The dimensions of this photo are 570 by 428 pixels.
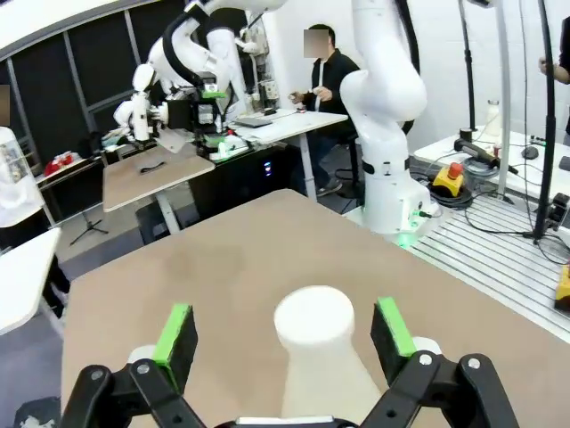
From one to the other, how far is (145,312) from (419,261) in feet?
1.490

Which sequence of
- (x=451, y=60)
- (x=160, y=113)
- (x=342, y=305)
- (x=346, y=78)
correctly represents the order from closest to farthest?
(x=342, y=305) → (x=160, y=113) → (x=346, y=78) → (x=451, y=60)

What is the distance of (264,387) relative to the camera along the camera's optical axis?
333 mm

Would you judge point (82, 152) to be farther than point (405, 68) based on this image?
Yes

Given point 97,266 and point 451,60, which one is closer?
point 451,60

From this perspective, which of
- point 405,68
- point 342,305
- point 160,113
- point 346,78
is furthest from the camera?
point 346,78

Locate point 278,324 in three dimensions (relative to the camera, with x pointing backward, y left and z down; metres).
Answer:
(-0.198, 0.003, 0.066)

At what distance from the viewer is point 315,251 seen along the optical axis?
557 millimetres

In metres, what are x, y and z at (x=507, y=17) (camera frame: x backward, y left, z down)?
(-1.520, -1.570, -1.421)

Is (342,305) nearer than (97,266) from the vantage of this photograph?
Yes

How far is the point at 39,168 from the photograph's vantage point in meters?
3.147

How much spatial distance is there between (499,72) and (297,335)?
2553 millimetres

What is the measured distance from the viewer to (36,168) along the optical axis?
3128mm

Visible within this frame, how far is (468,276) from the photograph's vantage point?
59.4 centimetres

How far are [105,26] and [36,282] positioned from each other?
3.879 meters

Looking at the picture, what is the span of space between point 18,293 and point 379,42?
1066mm

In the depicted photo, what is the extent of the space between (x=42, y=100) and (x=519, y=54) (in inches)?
188.38

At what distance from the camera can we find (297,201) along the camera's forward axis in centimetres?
74.8

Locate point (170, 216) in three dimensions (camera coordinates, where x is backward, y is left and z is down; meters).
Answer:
(-1.603, 0.581, -0.023)

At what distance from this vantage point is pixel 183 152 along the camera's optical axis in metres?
2.006

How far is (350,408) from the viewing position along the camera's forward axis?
20.4 cm

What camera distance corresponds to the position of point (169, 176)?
161.5 cm

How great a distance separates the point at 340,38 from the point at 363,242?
10.699ft
